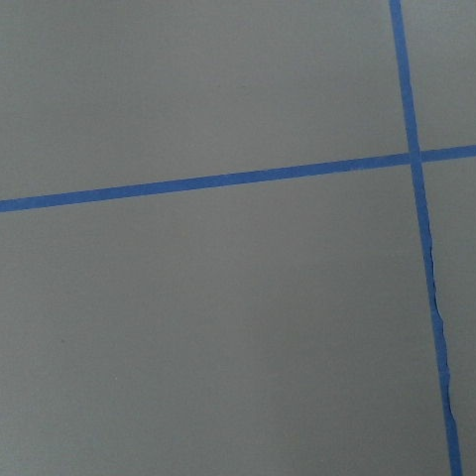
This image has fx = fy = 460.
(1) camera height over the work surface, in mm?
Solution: About 401 millimeters
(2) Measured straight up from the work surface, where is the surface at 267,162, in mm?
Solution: About 0 millimeters
